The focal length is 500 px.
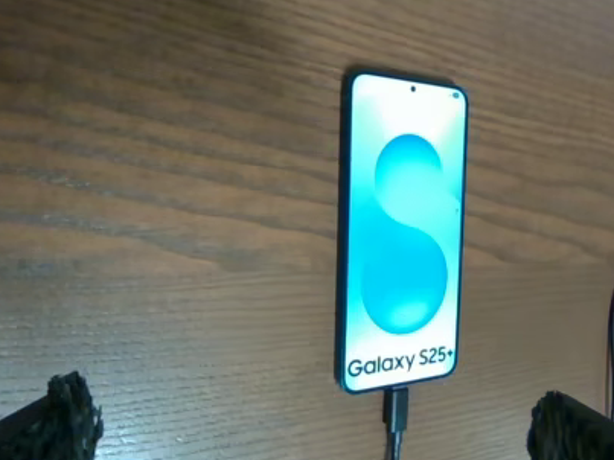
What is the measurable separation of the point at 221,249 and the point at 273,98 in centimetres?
7.1

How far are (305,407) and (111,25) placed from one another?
0.187 meters

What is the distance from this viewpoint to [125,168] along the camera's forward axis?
0.196 metres

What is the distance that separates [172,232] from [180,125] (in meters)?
0.044

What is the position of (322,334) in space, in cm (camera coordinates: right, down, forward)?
(0.7, 5.1, 24.2)

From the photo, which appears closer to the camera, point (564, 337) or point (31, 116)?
point (31, 116)

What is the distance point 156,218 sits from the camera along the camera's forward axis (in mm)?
202

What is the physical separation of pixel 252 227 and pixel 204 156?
0.122 feet

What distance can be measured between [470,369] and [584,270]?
12.0 cm

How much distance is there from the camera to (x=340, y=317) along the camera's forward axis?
0.241 metres

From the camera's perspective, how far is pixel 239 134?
217mm

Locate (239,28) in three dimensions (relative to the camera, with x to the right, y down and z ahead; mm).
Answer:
(-29, -87, 215)

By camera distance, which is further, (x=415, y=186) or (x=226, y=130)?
(x=415, y=186)

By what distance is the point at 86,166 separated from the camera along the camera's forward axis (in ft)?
0.621

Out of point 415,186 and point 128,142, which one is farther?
point 415,186

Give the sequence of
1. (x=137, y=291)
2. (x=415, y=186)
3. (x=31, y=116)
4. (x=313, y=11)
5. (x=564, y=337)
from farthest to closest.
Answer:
1. (x=564, y=337)
2. (x=415, y=186)
3. (x=313, y=11)
4. (x=137, y=291)
5. (x=31, y=116)

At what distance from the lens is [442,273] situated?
0.264 meters

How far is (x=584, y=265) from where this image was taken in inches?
13.38

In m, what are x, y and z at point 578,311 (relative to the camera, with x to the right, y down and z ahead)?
(0.189, 0.057, 0.340)

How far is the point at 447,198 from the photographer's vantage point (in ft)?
0.863

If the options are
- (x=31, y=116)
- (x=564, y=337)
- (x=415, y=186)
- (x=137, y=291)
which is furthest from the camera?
(x=564, y=337)

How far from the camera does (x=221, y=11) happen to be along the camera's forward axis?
0.693 feet

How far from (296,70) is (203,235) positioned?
0.283 ft
